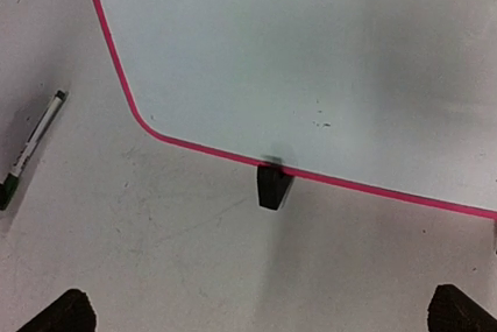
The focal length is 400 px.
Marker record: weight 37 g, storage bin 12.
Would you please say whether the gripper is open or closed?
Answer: The gripper is open.
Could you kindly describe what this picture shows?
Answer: The picture shows a pale surface with a white, pink-edged panel on it, a small black piece at the panel's edge, a marker lying to the left, and two dark gripper tips at the bottom corners.
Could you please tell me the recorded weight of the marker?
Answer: The marker's recorded weight is 37 g.
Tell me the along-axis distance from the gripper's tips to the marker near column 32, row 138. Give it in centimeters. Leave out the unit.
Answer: 25.8
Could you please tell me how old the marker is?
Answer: I'm afraid I can't tell the marker's age from a photo.
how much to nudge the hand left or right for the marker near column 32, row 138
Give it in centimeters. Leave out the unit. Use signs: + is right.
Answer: -23.9
